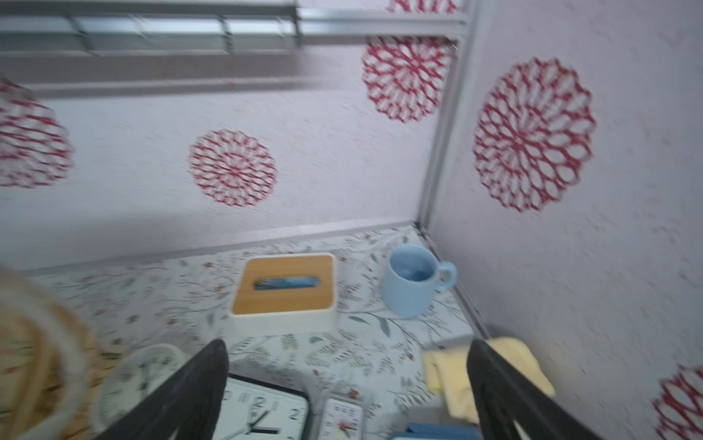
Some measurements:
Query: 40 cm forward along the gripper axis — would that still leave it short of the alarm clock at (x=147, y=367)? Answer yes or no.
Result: no
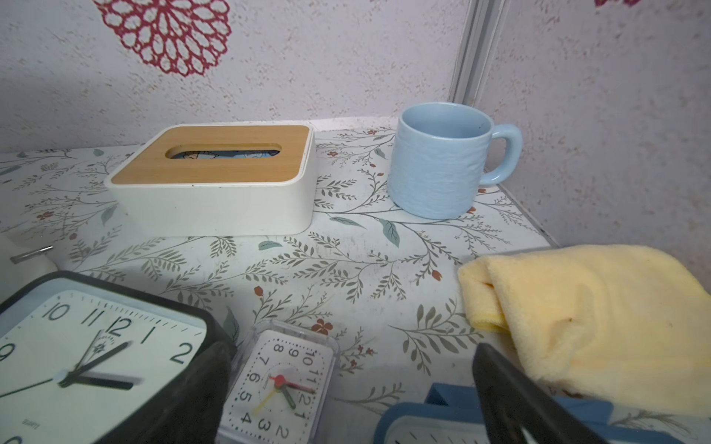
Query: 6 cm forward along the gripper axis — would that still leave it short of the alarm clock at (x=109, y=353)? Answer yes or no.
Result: no
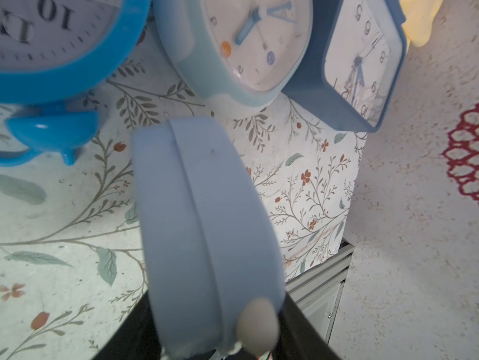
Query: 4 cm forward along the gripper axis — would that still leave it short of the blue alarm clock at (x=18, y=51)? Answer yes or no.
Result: no
